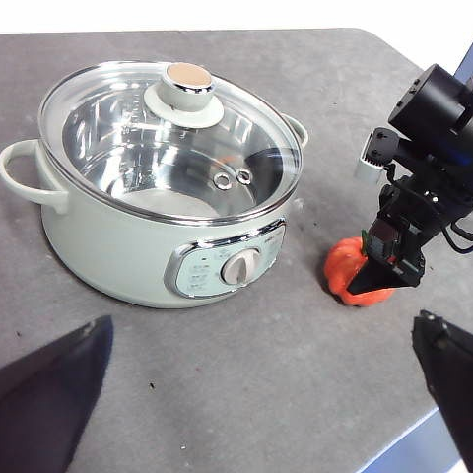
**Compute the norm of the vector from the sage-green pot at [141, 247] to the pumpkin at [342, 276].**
Measured in 3D, the distance from the sage-green pot at [141, 247] to the pumpkin at [342, 276] is 225 mm.

